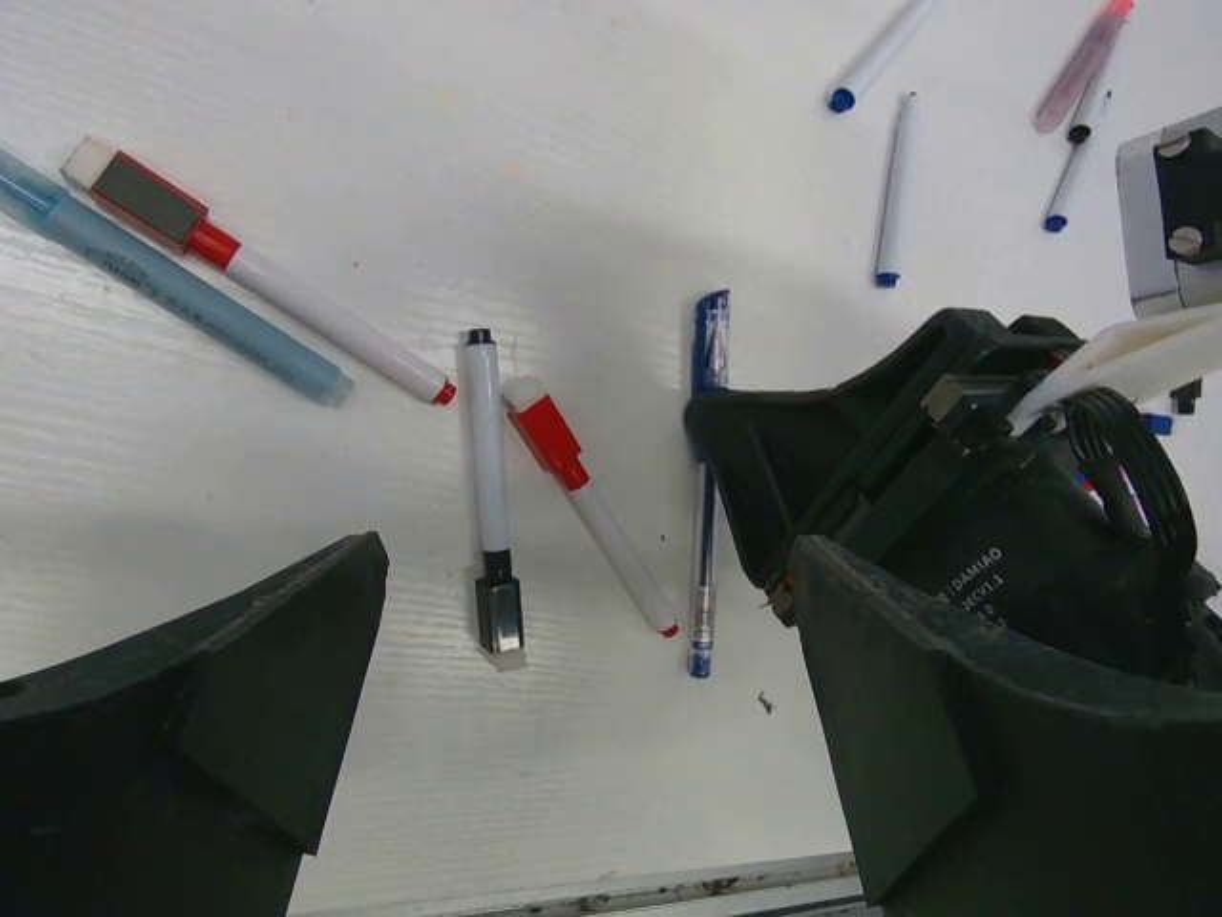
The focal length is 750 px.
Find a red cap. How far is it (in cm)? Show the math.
Location: (541, 425)
Opposite edges: (528, 406), (581, 485)
Size in the image = √((581 - 528)² + (485 - 406)²) = 95 px
True size ≈ 3.3 cm
Depth = focal length × true size / size in the image = 750 × 3.3 / 95 = 26.1 cm
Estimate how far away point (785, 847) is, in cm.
32.9
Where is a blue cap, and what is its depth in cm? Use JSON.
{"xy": [842, 100], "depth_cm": 29.9}
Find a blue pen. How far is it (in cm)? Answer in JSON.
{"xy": [35, 201], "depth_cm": 17.5}
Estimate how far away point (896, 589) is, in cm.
10.9
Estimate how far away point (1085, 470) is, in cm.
16.9
